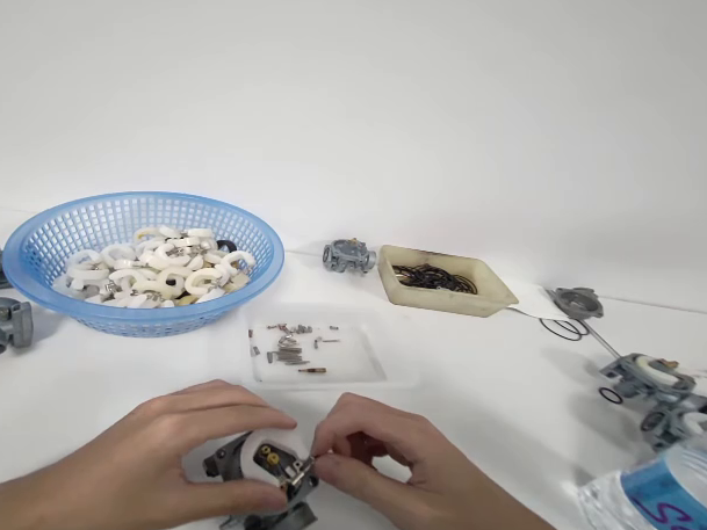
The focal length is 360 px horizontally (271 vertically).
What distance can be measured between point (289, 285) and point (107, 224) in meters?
0.273

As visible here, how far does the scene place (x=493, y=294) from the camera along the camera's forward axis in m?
0.604

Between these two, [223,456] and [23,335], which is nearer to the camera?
[223,456]

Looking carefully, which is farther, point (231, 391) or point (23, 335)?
point (23, 335)

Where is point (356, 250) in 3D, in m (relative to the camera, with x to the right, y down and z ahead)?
(0.003, -0.030, 0.556)

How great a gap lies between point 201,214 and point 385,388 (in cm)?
35.9

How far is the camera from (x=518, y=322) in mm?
616

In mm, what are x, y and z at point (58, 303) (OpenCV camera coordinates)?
(-244, 46, 270)

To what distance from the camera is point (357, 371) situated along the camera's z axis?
1.397ft

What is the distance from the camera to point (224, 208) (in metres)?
0.477

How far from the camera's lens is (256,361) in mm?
391

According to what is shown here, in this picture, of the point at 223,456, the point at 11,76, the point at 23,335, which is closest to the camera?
the point at 223,456

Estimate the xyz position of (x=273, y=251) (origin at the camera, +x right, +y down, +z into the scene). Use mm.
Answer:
(-94, -21, 421)

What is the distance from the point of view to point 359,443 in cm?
30.0

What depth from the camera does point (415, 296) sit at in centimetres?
53.2

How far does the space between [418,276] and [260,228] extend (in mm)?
290

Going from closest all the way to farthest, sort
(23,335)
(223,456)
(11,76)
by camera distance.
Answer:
1. (223,456)
2. (23,335)
3. (11,76)

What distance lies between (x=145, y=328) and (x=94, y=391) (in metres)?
0.074

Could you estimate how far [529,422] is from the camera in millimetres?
464

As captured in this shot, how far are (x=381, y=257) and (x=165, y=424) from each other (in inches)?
17.08

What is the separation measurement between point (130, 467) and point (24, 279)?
0.714 ft

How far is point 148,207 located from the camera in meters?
0.454
